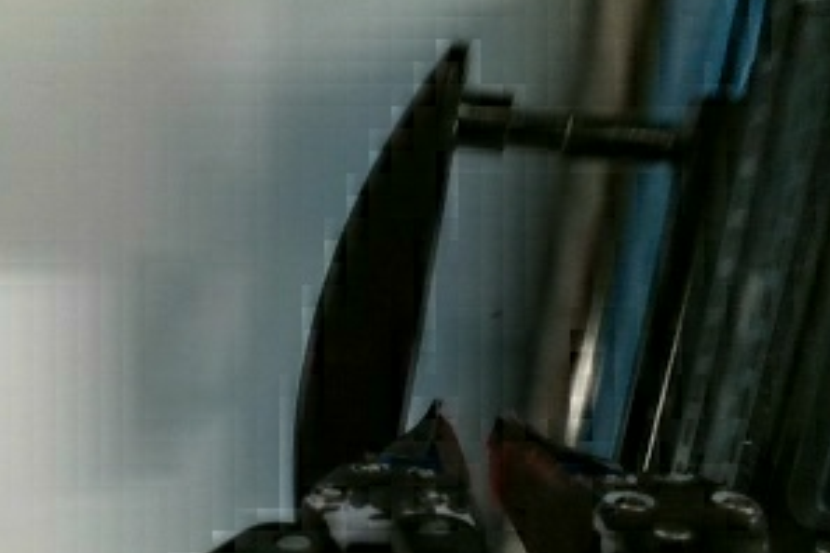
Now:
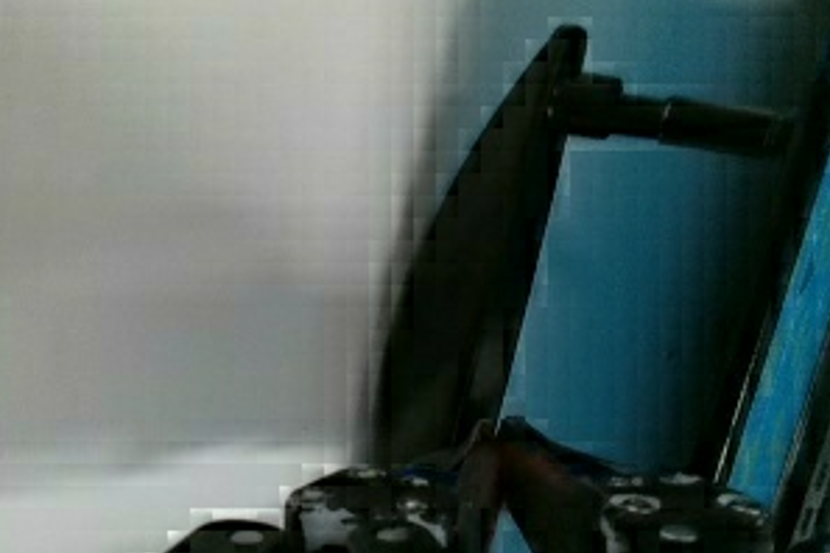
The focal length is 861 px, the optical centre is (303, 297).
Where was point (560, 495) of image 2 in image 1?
on the gripper
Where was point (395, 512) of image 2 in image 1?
on the gripper
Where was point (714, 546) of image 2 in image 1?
on the gripper
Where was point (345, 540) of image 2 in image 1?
on the gripper
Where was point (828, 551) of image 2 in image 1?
on the gripper
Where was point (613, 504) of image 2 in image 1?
on the gripper
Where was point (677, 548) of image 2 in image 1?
on the gripper
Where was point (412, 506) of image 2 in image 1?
on the gripper
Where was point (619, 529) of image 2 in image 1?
on the gripper
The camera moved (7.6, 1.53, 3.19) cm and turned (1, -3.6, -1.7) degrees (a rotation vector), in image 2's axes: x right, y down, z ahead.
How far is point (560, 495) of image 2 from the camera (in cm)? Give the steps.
Same point in image 1: it moves with the camera, so can't triangulate
Depth by eye ≈ 14.7 cm
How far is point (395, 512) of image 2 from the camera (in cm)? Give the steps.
Same point in image 1: it moves with the camera, so can't triangulate
Depth by eye ≈ 11.8 cm
